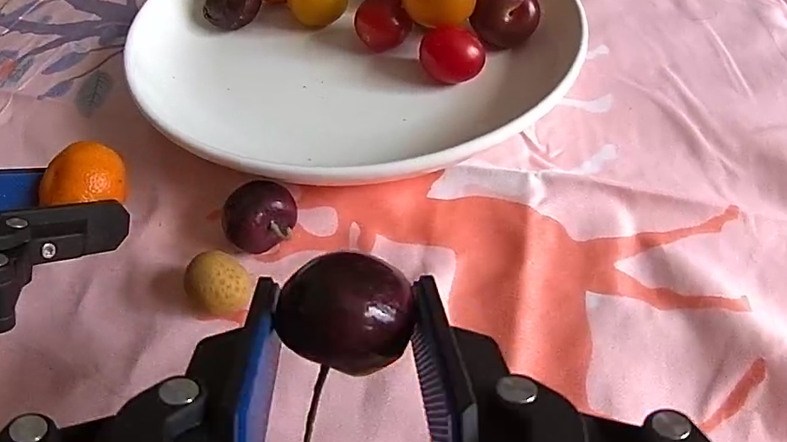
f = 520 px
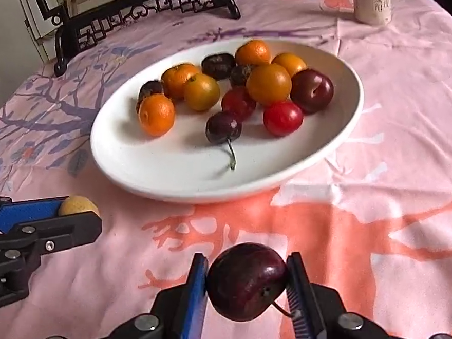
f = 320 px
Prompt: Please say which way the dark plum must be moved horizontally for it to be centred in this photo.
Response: Left

